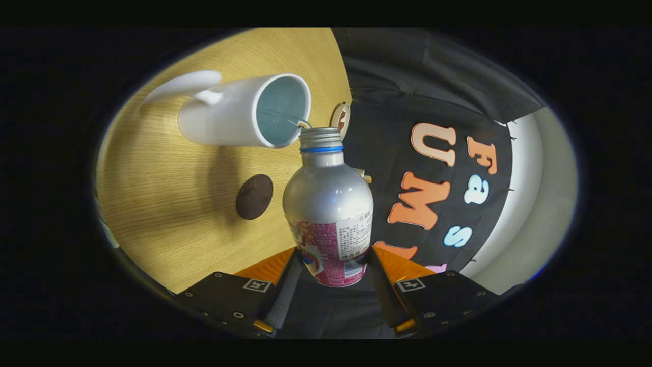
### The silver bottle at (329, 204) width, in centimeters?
6.3 cm

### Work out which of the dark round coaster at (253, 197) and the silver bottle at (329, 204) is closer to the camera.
the silver bottle

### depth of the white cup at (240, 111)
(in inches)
3.4 in

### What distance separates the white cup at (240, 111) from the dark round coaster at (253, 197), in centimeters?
21.4 cm

